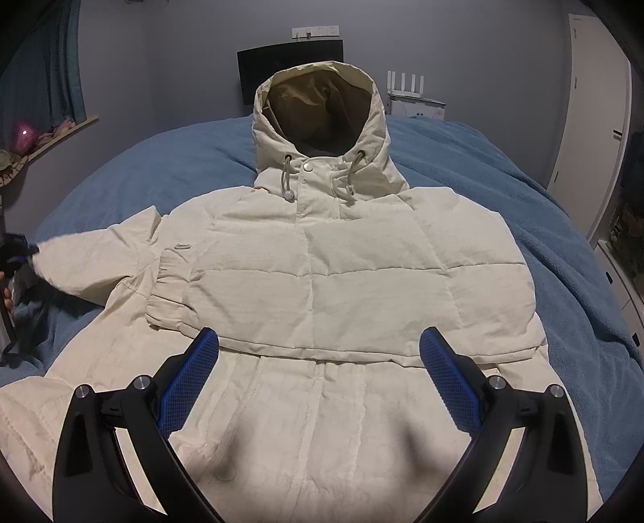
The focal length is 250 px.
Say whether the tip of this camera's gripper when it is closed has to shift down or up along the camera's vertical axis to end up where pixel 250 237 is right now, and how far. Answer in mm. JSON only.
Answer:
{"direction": "up", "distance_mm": 68}

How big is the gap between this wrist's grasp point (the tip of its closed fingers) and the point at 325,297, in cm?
10.9

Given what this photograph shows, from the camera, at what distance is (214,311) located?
0.231 meters

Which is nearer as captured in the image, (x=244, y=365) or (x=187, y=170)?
(x=244, y=365)

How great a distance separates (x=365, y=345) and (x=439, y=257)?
0.130 m

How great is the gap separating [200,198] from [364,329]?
0.369 m

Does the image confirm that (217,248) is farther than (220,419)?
Yes

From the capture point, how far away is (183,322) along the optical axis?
0.767 feet

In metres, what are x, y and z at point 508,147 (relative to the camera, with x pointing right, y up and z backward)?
(1.540, 0.943, -1.445)

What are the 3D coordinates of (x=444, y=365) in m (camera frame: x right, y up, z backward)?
(0.048, -0.040, -0.082)

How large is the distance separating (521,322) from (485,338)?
2.21 inches

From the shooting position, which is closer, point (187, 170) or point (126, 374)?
point (126, 374)

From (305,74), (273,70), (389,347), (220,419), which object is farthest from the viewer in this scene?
(273,70)

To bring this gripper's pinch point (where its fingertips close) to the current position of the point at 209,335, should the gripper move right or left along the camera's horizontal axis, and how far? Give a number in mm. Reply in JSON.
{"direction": "left", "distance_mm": 50}

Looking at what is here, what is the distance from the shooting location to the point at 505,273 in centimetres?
22.9

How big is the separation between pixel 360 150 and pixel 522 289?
0.947 feet

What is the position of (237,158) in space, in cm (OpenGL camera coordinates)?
(-20.8, 25.8, -55.8)

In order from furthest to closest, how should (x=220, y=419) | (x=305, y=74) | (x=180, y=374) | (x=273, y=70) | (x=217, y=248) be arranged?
1. (x=273, y=70)
2. (x=305, y=74)
3. (x=217, y=248)
4. (x=220, y=419)
5. (x=180, y=374)

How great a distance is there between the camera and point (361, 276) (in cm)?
24.9

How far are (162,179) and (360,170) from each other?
0.517 m

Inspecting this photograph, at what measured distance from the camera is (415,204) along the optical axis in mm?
344

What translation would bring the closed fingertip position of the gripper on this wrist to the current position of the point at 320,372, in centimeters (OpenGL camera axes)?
(-0.1, -5.8, -6.9)

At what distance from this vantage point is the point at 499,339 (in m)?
0.190

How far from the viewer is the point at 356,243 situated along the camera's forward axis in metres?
0.278

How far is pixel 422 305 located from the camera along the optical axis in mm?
220

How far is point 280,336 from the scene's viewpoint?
22.2 centimetres

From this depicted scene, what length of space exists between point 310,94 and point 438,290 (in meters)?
0.403
